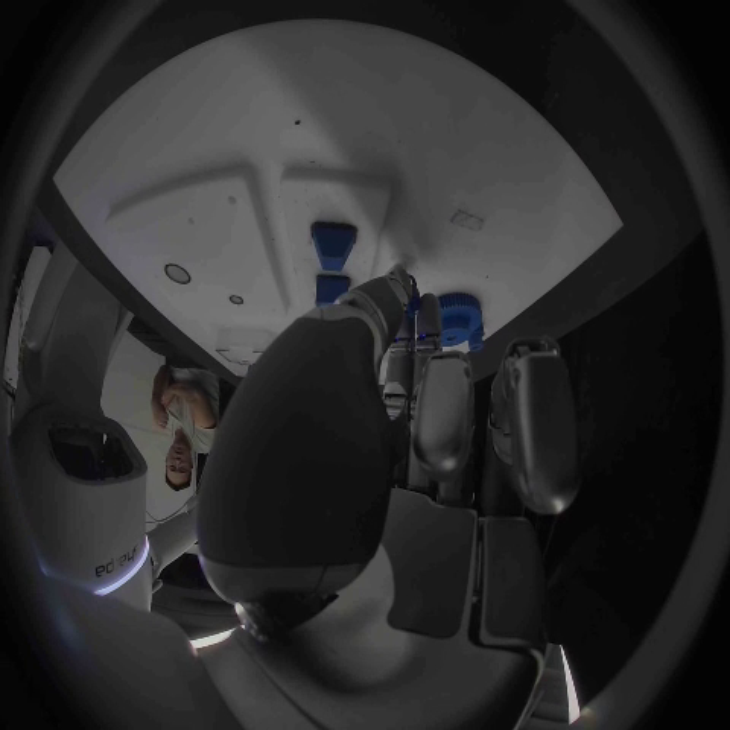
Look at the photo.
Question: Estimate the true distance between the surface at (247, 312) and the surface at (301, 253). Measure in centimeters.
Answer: 8.7 cm

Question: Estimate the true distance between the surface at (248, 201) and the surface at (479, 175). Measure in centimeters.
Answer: 11.2 cm

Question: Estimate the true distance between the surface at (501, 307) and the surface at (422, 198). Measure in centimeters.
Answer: 12.6 cm

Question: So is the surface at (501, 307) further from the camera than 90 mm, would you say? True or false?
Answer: True

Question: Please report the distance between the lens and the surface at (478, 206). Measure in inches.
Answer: 3.5 in

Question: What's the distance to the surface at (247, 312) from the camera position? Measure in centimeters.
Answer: 16.2 cm

